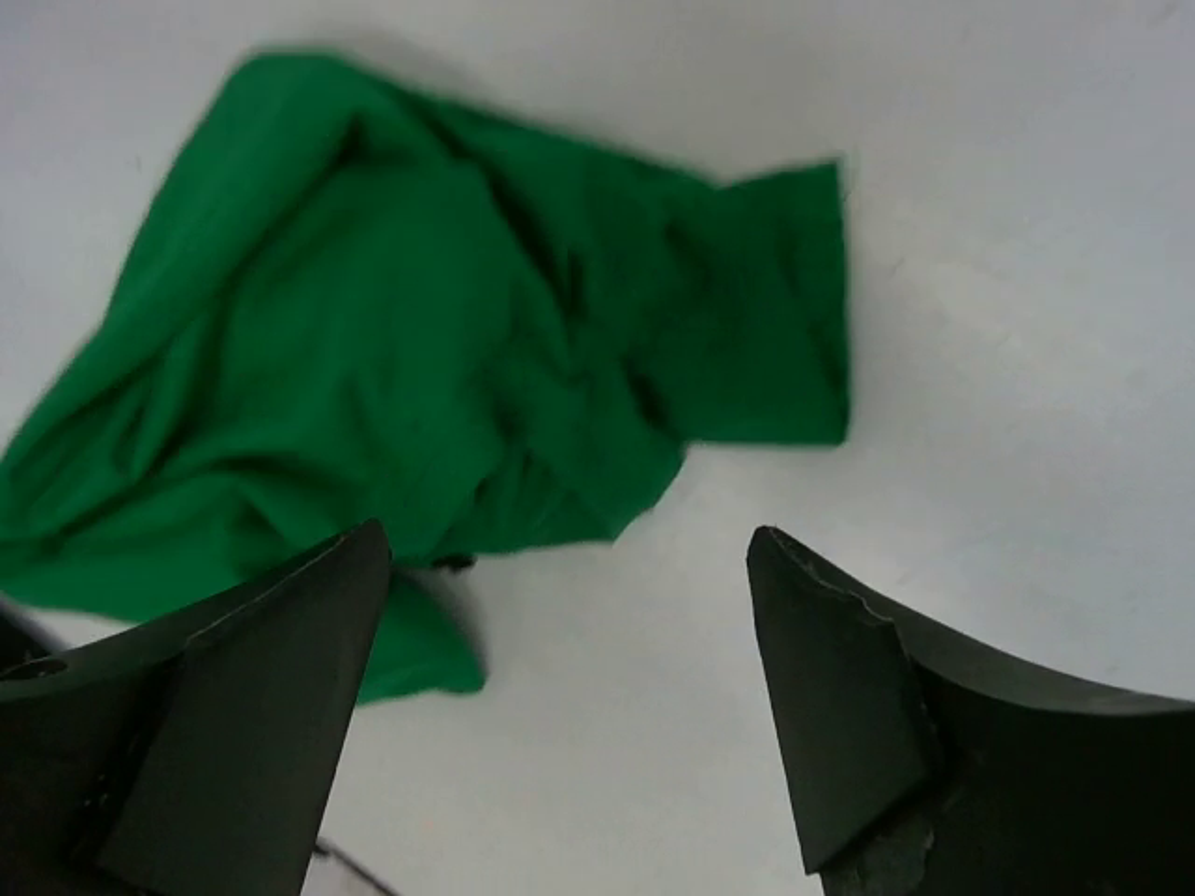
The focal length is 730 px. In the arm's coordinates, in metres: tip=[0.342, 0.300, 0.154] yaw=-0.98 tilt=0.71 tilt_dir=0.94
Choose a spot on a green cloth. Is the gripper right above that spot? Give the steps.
Green cloth: at (450, 322)
Going straight down, the gripper lands at: (674, 432)
Offset right in the image ≈ -0.062 m
Offset up in the image ≈ 0.040 m
Image right, in the arm's axes = (cos(yaw), sin(yaw)) = (cos(-0.98), sin(-0.98)) = (0.557, -0.830)
Image up, in the arm's axes = (-sin(yaw), cos(yaw)) = (0.830, 0.557)
Move = offset right × image right + offset up × image up = -0.062 × (0.557, -0.830) + 0.040 × (0.830, 0.557) = (-0.001, 0.074) m
New position = tip + move = (0.342, 0.300) + (-0.001, 0.074) = (0.341, 0.374) m
Distance to move = √((-0.001)² + 0.074²) = 0.074 m
Lined up (within 0.02 m)? 0.074 ≥ 0.02, so no
